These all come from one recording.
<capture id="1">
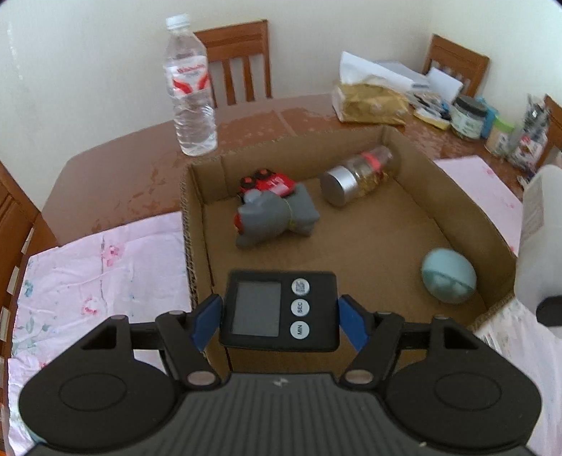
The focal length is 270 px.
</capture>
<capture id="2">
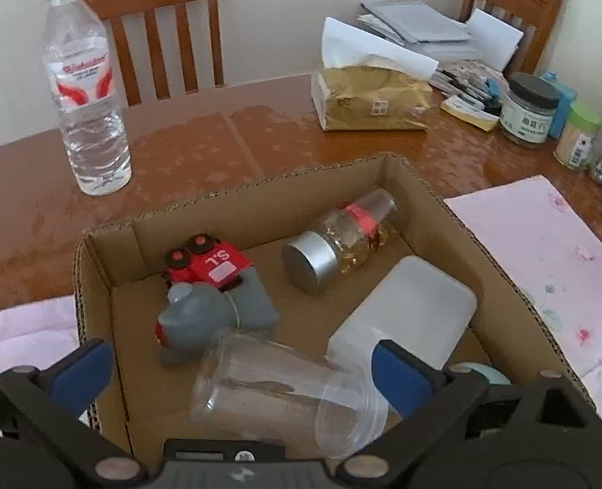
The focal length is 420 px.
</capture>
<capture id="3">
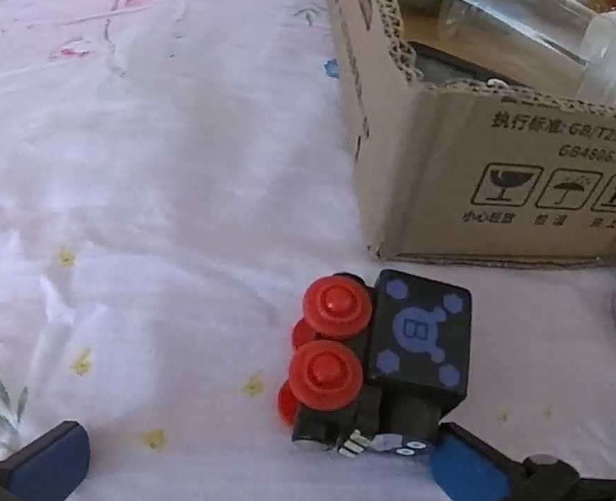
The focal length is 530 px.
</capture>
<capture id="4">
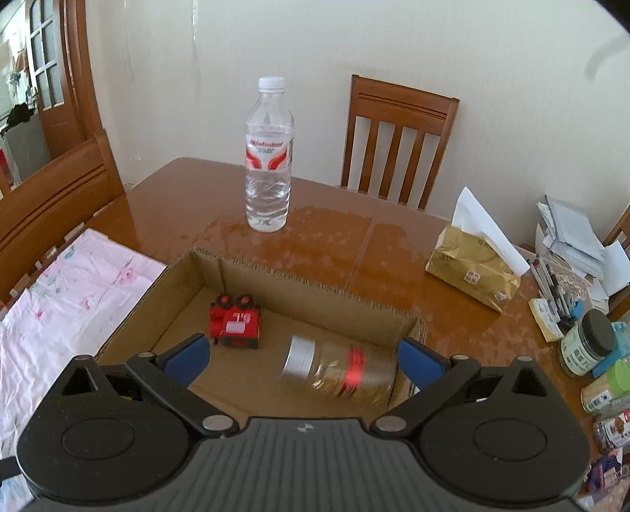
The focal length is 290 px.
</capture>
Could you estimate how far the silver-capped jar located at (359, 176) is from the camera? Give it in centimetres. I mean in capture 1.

approx. 26.6 cm

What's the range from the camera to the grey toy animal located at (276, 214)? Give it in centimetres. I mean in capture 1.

approx. 22.4 cm

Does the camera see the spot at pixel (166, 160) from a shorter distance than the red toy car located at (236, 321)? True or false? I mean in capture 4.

false

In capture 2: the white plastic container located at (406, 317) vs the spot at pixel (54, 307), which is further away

the spot at pixel (54, 307)

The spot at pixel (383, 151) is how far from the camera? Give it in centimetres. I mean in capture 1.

approx. 28.3 cm

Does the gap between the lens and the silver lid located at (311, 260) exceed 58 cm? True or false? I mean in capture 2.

false

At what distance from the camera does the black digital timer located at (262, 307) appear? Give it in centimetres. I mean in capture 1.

approx. 14.5 cm

